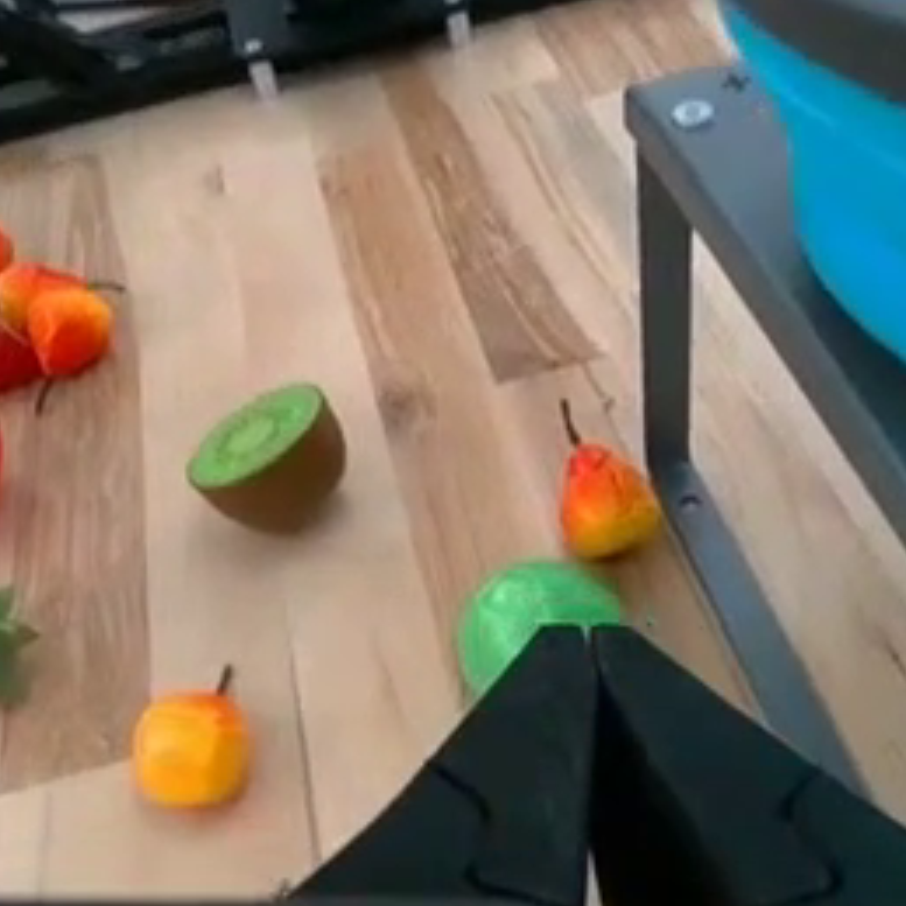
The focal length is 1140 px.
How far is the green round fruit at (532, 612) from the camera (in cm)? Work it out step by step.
Actual span ≈ 4.4 cm
Endpoints: (459, 650), (596, 580)
Apparent span = √((596 − 459)² + (650 − 580)²) = 154 px
Depth = focal length × actual span / apparent span = 1140 × 4.4 / 154 = 32.6 cm
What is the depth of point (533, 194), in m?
0.502
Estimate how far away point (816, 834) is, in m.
0.066
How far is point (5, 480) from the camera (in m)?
0.418
